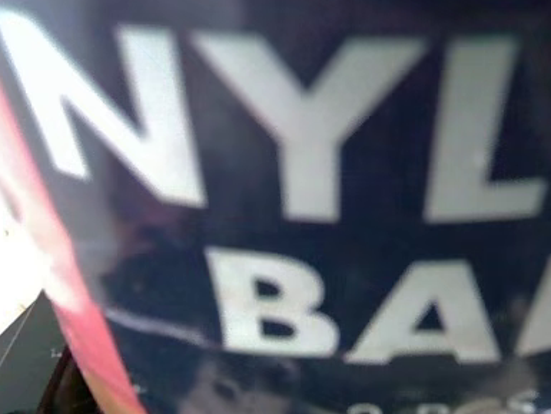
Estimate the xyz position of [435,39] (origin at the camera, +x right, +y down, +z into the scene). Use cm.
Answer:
(1.0, -1.1, 3.5)

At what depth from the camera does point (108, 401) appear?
0.061m

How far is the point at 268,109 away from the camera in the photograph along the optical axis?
3.9 centimetres

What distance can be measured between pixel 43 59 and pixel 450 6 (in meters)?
0.029

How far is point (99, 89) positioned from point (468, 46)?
26 millimetres

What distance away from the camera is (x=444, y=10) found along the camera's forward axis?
3.4cm

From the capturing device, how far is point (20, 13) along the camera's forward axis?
40 millimetres

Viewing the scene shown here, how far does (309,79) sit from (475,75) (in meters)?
0.011

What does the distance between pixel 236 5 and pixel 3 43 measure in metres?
0.019

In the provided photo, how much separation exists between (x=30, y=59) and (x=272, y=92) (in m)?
0.018

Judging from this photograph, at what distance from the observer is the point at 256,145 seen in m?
0.041

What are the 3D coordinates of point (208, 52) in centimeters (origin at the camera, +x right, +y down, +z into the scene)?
(-0.4, -1.0, 3.7)

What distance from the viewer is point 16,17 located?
4.0cm

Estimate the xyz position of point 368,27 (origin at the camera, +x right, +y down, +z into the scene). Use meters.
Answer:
(0.006, -0.011, 0.035)

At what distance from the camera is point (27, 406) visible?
0.059 meters

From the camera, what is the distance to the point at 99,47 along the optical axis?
3.9 cm

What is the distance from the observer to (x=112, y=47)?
39 mm
